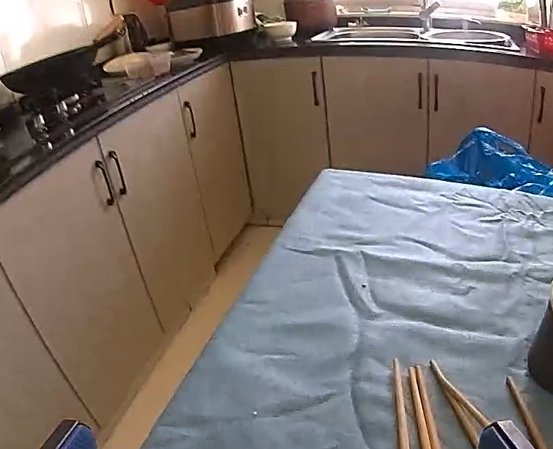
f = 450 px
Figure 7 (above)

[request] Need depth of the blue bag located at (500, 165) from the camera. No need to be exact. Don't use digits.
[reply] Thirty-six inches
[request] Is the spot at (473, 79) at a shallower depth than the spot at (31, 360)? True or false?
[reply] False
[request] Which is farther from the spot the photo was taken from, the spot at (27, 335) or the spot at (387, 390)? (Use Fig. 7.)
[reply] The spot at (27, 335)
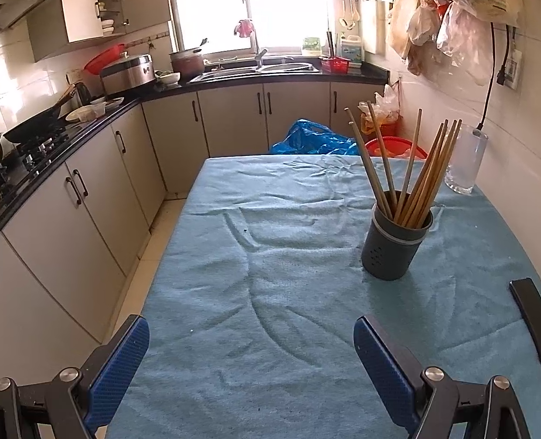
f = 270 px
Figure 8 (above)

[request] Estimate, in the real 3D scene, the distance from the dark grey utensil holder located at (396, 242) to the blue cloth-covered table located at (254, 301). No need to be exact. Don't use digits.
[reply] Eight inches
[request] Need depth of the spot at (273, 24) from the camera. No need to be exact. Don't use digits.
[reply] Sixty-two inches
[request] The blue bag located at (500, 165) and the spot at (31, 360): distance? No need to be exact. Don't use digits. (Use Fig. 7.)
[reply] Forty-four inches
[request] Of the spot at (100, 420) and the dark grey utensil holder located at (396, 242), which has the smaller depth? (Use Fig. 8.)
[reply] The spot at (100, 420)
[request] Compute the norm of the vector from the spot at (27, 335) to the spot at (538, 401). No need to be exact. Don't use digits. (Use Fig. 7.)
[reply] Thirty-seven inches
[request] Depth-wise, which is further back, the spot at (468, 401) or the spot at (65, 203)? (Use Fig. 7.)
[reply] The spot at (65, 203)
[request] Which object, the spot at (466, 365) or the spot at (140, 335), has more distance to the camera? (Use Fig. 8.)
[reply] The spot at (466, 365)
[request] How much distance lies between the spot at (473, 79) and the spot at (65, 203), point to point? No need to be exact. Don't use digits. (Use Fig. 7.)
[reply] Fifty inches
